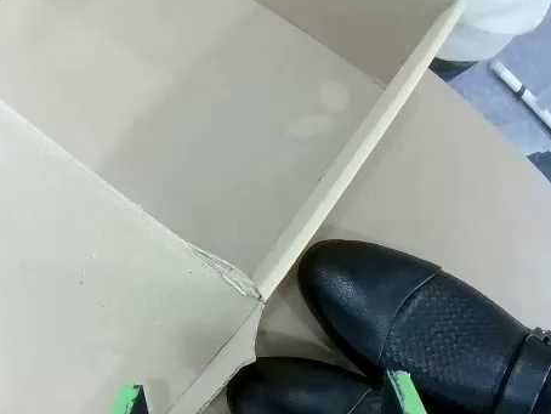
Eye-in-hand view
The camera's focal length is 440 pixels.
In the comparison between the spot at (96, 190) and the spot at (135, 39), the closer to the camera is the spot at (96, 190).
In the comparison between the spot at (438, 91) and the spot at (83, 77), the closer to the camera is the spot at (83, 77).
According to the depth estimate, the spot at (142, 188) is 281 mm from the camera.
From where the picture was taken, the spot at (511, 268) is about 322 mm away.
